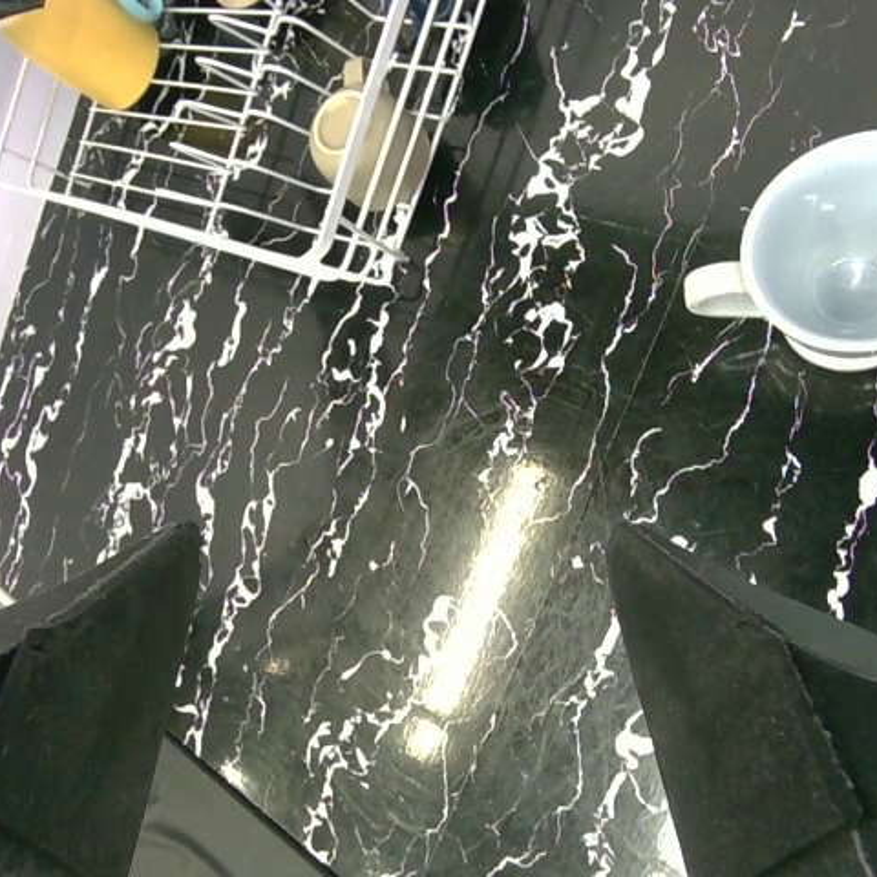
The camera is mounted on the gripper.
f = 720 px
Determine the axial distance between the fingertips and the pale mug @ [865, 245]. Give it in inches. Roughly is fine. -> around 8in
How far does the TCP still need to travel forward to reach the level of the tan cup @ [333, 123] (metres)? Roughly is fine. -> around 0.34m
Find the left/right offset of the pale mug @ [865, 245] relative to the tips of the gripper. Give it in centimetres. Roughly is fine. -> right 21cm
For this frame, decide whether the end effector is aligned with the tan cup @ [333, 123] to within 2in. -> no
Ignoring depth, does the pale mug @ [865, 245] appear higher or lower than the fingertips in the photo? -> higher
